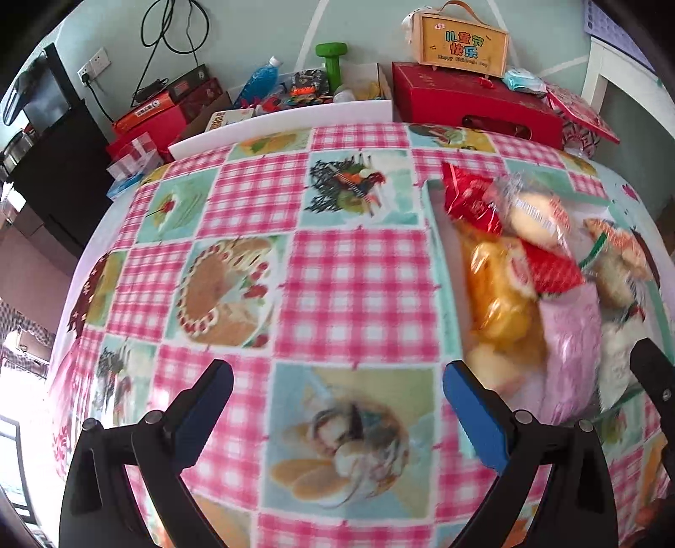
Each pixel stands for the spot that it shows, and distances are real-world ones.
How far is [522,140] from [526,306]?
31.4 centimetres

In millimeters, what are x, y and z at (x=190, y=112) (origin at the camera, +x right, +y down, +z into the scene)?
(-331, -402, 413)

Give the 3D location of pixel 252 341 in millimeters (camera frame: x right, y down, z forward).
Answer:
(-66, 41, 196)

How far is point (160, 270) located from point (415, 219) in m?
0.282

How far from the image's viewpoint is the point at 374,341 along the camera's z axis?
18.4 centimetres

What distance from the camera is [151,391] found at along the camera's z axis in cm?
18.4

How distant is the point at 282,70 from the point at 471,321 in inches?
27.20

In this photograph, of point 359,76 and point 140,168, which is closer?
point 140,168

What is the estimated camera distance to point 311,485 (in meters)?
0.139

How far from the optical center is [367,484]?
0.135m

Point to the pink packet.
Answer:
(570, 346)

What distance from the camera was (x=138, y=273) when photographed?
10.06 inches

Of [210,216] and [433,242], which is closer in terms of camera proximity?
[433,242]

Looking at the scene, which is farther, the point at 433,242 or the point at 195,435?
the point at 433,242

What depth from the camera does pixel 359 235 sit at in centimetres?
23.1

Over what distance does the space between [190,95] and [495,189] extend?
2.099 feet

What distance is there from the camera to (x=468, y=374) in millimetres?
91

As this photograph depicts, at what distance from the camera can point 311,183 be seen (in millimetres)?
269
